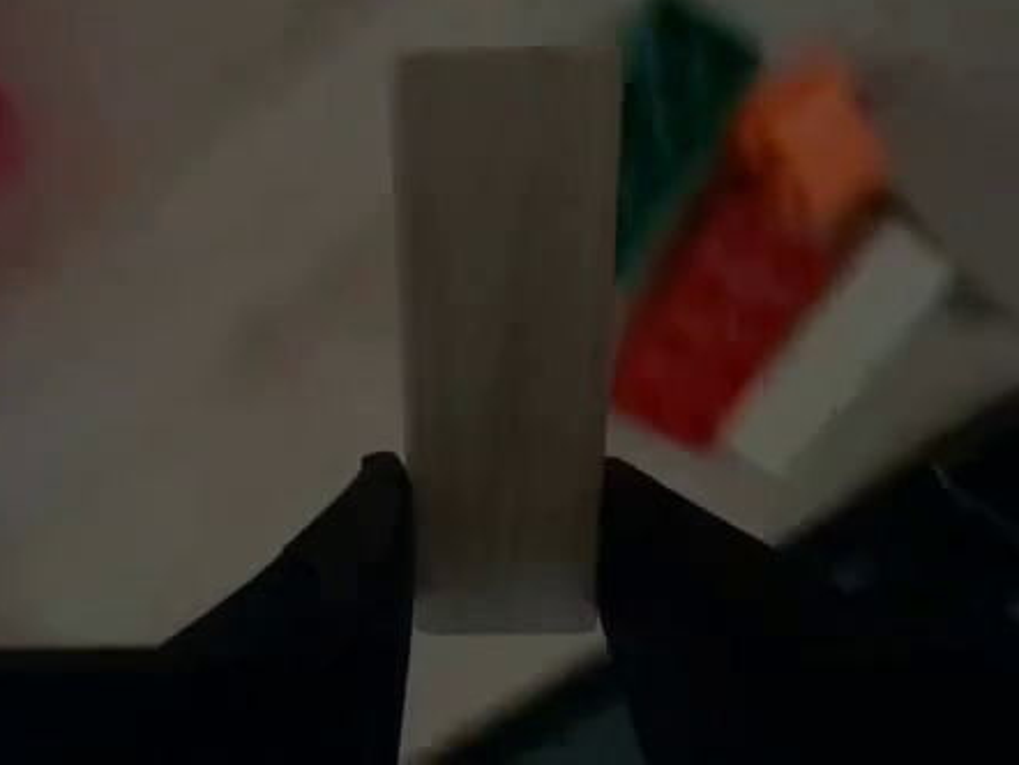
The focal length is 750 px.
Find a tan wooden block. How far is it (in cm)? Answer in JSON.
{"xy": [501, 305], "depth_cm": 8.7}
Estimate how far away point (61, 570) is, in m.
0.236
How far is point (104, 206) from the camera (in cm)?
20.9
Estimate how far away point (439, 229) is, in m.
0.084
